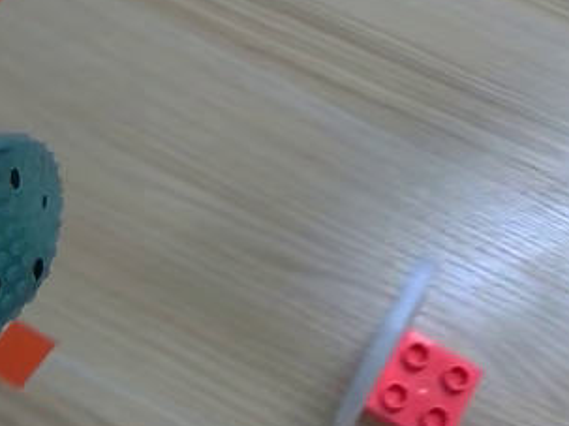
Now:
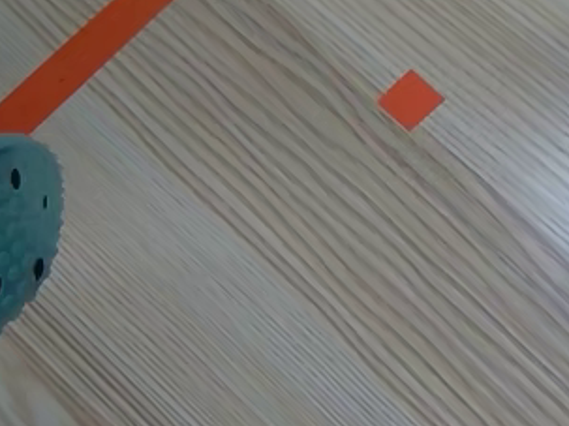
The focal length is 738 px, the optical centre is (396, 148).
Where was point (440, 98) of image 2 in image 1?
[51, 343]
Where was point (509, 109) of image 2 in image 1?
[129, 336]
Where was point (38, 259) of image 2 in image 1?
on the gripper
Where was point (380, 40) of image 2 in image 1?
out of view
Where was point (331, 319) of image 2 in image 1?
out of view
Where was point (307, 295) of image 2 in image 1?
out of view
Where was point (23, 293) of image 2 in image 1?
on the gripper
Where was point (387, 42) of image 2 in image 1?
out of view
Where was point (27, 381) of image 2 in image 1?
out of view
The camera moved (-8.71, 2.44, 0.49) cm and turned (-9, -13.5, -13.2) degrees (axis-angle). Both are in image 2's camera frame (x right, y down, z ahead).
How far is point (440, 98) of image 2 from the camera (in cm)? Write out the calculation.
In image 1: (51, 343)
Lens distortion: small
With the camera's turn undone = (51, 343) rotated by (9, 13.5, 13.2) degrees = (230, 157)
Disparity in x = 230 - 440 = -210 px
Pixels from centre = 230 - 396 = -166 px
Depth = (focal length · move right - pixels from centre · move ahead) / disparity = (738 · (-8.71) - (-166) · 0.49) / (-210) = (-6427.98 - (-81.34)) / (-210) = -6346.64 / (-210) = 30.2 cm
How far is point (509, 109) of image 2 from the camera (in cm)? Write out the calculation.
In image 1: (129, 336)
Lens distortion: small
With the camera's turn undone = (129, 336) rotated by (9, 13.5, 13.2) degrees = (296, 168)
Disparity in x = 296 - 509 = -213 px
Pixels from centre = 296 - 396 = -100 px
Depth = (focal length · move right - pixels from centre · move ahead) / disparity = (738 · (-8.71) - (-100) · 0.49) / (-213) = (-6427.98 - (-49)) / (-213) = -6378.98 / (-213) = 29.9 cm
